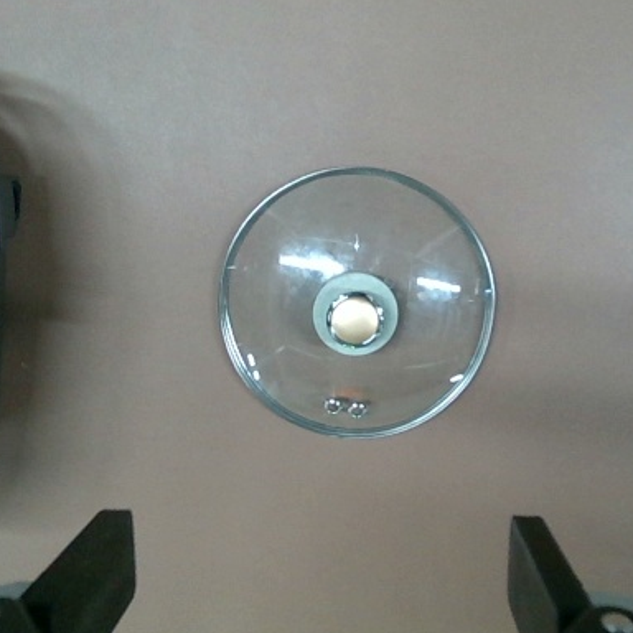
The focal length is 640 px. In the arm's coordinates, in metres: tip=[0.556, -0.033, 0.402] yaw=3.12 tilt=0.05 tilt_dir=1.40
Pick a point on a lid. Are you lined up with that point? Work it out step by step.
Lid: pixel (360, 294)
Going straight down, the gripper lands at: (353, 329)
Offset right in the image ≈ 0.006 m
Offset up in the image ≈ 0.027 m
Image right, in the arm's axes = (cos(yaw), sin(yaw)) = (cos(3.12), sin(3.12)) = (-1.000, 0.022)
Image up, in the arm's axes = (-sin(yaw), cos(yaw)) = (-0.022, -1.000)
Move = offset right × image right + offset up × image up = 0.006 × (-1.000, 0.022) + 0.027 × (-0.022, -1.000) = (-0.007, -0.027) m
Target = tip + move = (0.556, -0.033) + (-0.007, -0.027) = (0.549, -0.060) m
Length of the move = √((-0.007)² + (-0.027)²) = 0.028 m
Lined up (within 0.02 m)? 0.028 ≥ 0.02, so no
